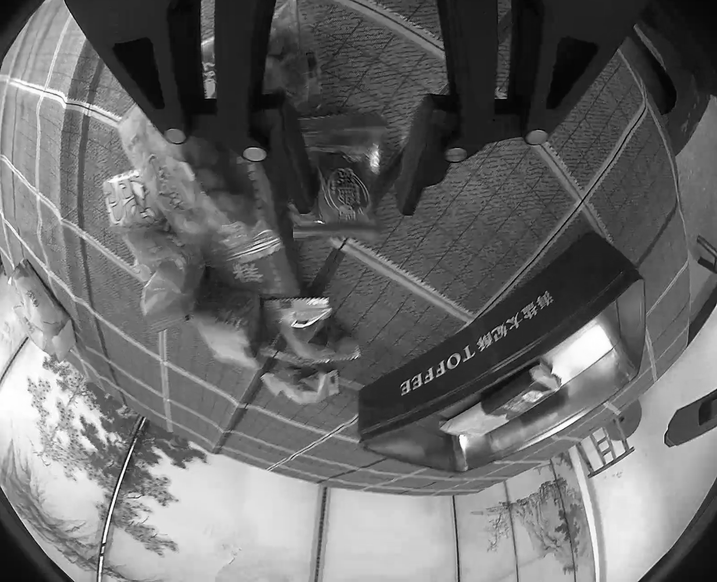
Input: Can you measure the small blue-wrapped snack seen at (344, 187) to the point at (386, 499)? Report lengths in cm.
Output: ~87.2 centimetres
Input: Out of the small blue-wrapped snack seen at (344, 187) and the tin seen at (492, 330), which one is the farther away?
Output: the tin
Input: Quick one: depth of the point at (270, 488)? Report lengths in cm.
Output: ~51.1 centimetres
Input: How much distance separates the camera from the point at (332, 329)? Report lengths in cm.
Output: ~17.0 centimetres
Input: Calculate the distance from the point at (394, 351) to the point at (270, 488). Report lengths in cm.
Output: ~61.2 centimetres
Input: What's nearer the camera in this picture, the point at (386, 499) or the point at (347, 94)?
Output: the point at (347, 94)
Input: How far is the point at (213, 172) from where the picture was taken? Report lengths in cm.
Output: ~10.4 centimetres
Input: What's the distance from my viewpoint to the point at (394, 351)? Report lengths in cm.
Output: ~19.7 centimetres
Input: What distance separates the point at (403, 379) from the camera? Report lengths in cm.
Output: ~19.6 centimetres
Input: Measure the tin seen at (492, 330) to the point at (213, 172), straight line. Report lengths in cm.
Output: ~17.9 centimetres
